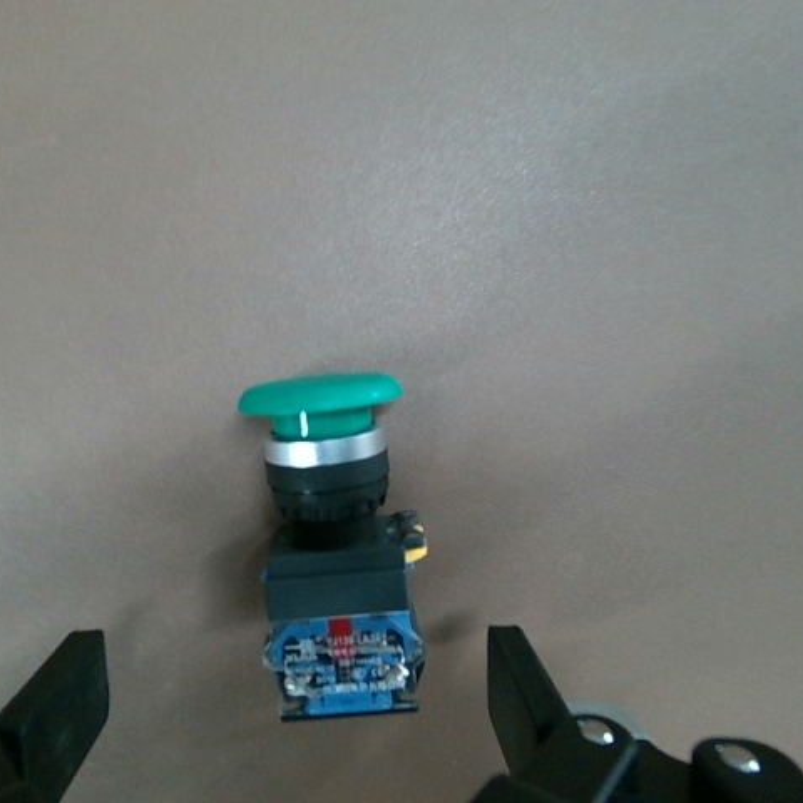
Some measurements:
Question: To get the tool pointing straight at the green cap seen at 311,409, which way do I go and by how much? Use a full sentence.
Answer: Aligning the claw with the green cap seen at 311,409 in the gripper frame takes 0.2 inches to the right and 2.4 inches up.

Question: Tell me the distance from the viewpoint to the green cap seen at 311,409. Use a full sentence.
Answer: From the viewpoint of this photo, the green cap seen at 311,409 is 5.7 inches away.

